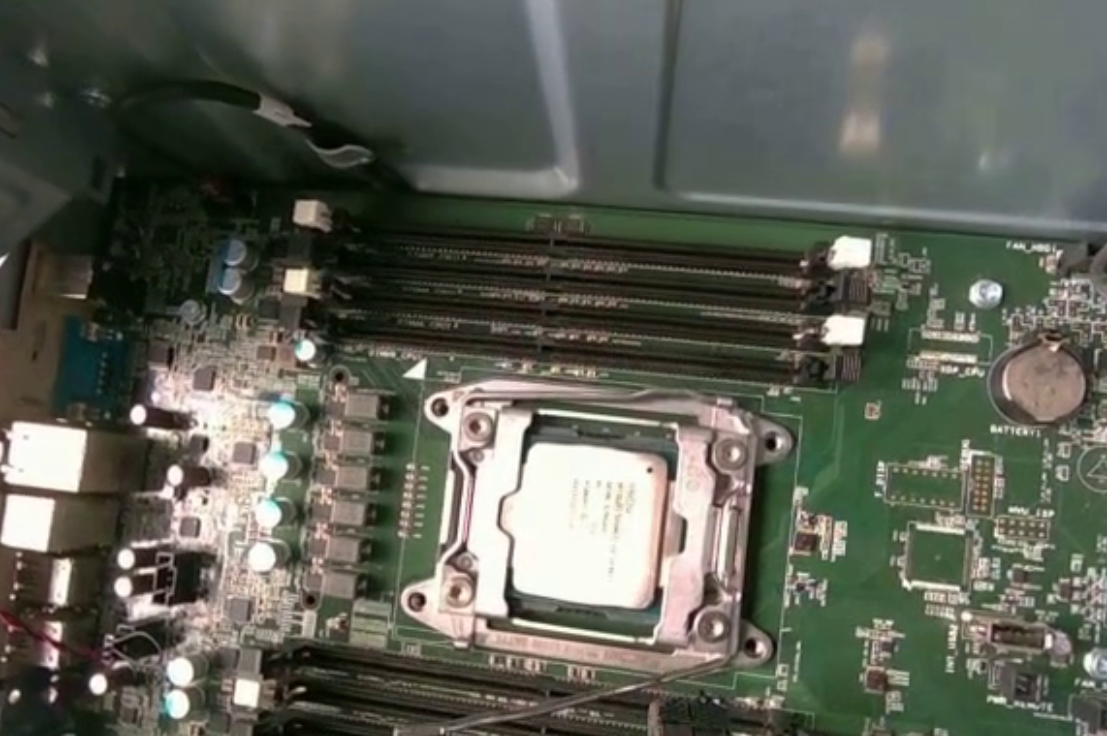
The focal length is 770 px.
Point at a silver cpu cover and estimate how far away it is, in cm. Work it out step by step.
Position in the image: (582, 523)
Edges: (444, 511), (745, 539)
Span in pixels = sqrt((745 - 444)^2 + (539 - 511)^2) = 302 px
True span: about 8.2 cm
Depth = focal length * true span / span in pixels = 770 * 8.2 / 302 = 20.9 cm
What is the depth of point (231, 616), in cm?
22.5
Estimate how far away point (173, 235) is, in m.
0.236
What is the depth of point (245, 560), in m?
0.226
